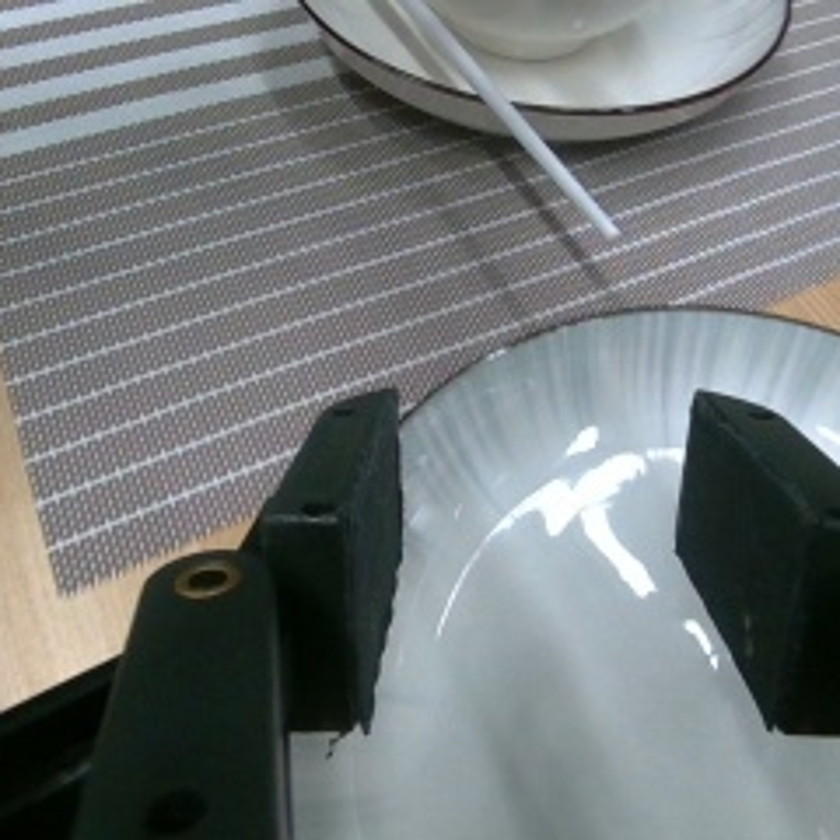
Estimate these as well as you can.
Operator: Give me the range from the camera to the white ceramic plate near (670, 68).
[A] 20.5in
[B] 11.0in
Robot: B
